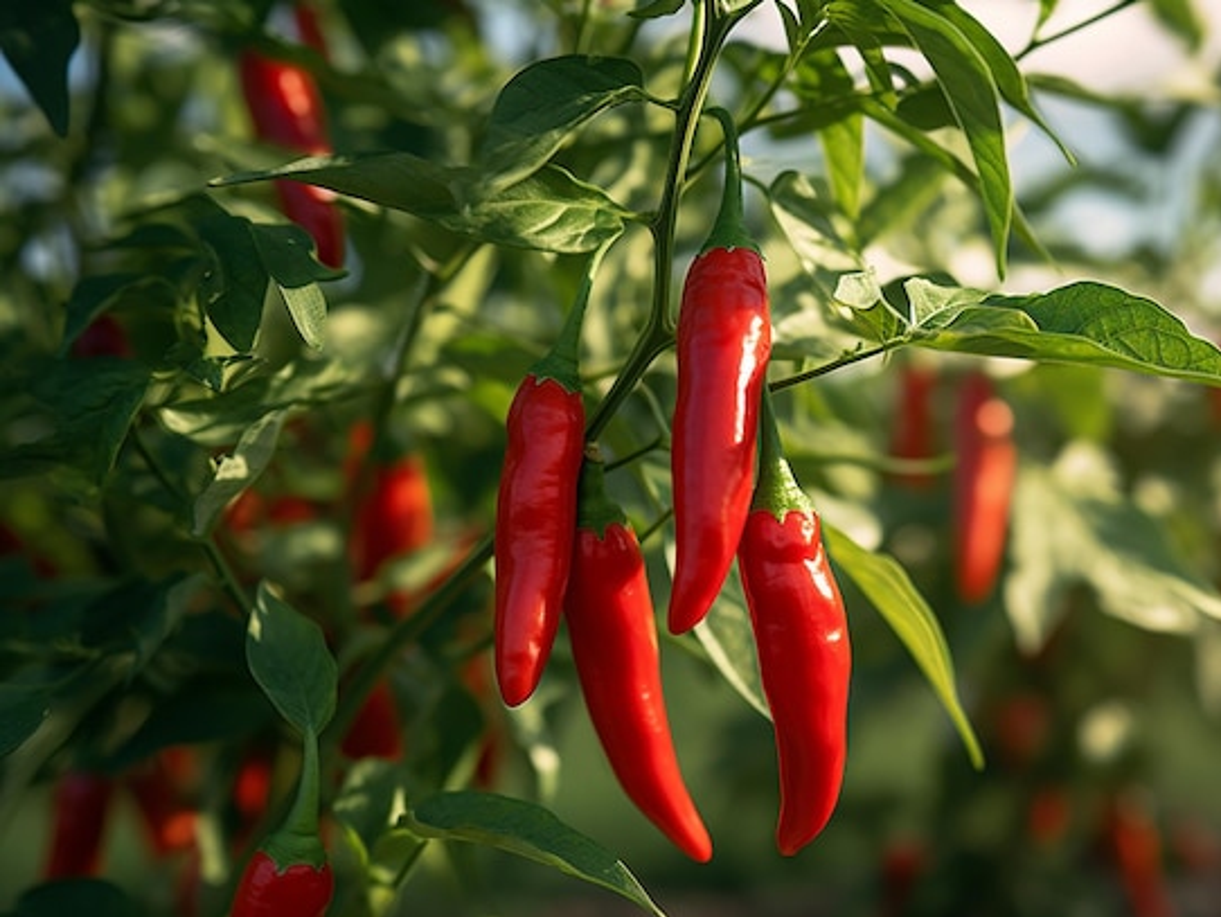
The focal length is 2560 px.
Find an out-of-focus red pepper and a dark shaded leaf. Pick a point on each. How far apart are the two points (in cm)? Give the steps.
Out-of-focus red pepper: pixel (981, 485), depth ≈ 102.1 cm
Dark shaded leaf: pixel (526, 839), depth ≈ 60.8 cm
Gap in the image plane ≈ 17.4 cm
Depth gap = 102.1 − 60.8 = 41.3 cm
Distance = √(gap in the image plane² + depth gap²) = √(17.4² + 41.3²) = 44.8 cm
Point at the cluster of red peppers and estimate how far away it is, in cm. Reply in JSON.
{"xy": [713, 532], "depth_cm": 58.7}
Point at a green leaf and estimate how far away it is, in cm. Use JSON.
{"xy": [1077, 332], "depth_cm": 58.6}
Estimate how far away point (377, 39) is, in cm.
85.7
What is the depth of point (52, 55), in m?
0.72
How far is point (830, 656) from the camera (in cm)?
62.6
